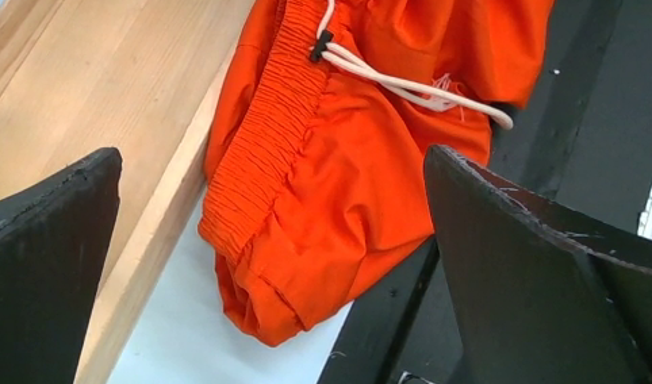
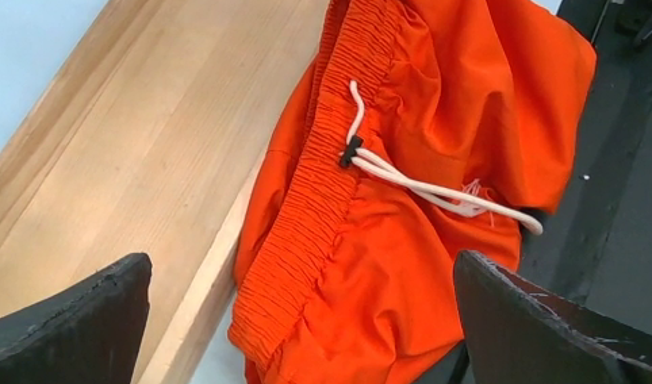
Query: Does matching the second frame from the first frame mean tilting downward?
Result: No.
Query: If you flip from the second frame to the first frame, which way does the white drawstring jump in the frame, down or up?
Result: Up.
